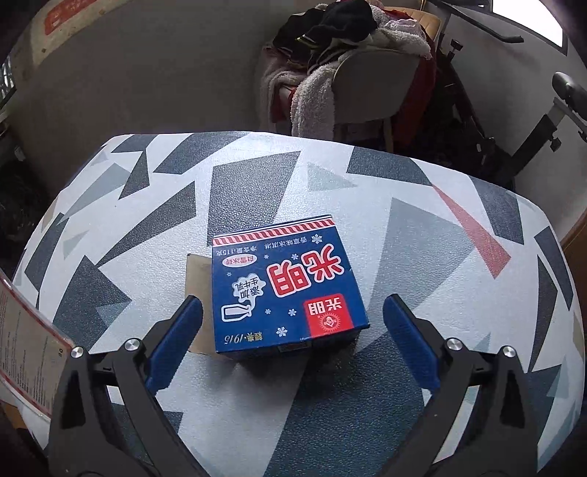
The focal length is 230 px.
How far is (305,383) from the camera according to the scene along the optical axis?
121 millimetres

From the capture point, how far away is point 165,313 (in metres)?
0.150

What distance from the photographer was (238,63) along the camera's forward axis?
2.467ft

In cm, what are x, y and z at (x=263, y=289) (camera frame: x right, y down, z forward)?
(-1.7, 3.0, 12.2)

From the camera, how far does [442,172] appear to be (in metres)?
0.250

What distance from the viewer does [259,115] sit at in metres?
0.865

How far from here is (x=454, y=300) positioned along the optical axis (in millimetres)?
145

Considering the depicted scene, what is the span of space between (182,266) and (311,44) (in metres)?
0.667

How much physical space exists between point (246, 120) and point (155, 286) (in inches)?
40.27

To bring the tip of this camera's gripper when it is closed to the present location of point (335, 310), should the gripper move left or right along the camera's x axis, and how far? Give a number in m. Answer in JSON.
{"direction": "right", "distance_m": 0.021}

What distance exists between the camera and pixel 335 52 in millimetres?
466

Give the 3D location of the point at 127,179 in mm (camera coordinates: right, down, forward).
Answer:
(-253, -85, 268)

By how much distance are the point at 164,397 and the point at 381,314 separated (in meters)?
0.169

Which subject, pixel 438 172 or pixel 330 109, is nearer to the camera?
pixel 438 172

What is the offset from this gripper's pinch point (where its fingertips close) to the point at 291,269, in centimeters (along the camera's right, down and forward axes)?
(-0.3, -1.7, 0.0)

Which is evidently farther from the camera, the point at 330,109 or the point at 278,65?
the point at 278,65

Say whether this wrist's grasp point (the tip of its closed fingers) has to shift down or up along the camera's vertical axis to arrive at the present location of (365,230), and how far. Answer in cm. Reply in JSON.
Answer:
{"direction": "up", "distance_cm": 4.1}

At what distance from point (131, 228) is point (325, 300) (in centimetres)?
22.2

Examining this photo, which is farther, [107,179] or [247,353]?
[107,179]

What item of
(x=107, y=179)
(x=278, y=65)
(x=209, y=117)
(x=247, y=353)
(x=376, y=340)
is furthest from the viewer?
(x=209, y=117)

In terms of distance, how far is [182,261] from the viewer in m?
0.180

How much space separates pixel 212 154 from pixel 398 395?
0.331m

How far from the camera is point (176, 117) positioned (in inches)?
33.38

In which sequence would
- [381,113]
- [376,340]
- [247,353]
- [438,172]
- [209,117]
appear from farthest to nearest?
[209,117] > [381,113] > [438,172] > [376,340] > [247,353]

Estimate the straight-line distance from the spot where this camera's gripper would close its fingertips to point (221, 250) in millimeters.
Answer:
55

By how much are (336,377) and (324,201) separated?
157mm

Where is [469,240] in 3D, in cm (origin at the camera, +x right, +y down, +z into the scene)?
(18.0, 0.5, 18.0)
